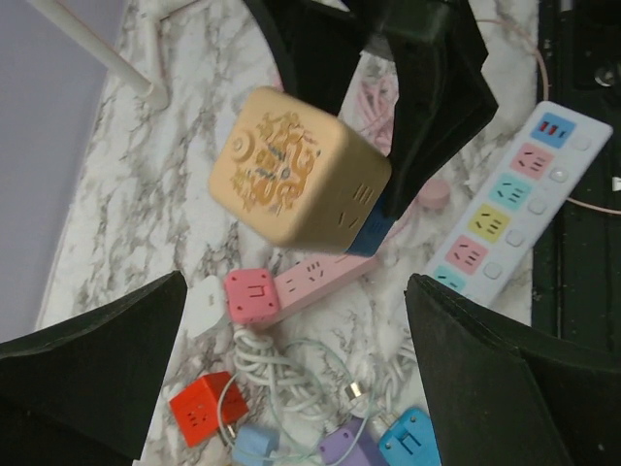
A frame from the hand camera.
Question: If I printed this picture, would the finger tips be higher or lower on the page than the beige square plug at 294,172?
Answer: Lower.

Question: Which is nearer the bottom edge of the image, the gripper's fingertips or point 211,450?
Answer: Point 211,450.

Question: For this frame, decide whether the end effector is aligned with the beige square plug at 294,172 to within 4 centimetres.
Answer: Yes.

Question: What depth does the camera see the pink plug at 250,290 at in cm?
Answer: 44.4 centimetres.

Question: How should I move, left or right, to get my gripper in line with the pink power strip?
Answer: Right.

